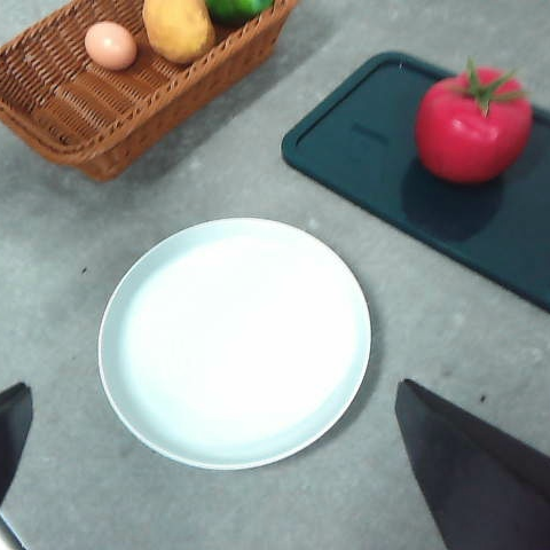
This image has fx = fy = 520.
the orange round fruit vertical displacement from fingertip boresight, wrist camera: 11.1 cm up.
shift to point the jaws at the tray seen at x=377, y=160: 13.4 cm to the right, 0.5 cm up.
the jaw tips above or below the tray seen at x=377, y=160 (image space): Below.
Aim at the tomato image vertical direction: Up.
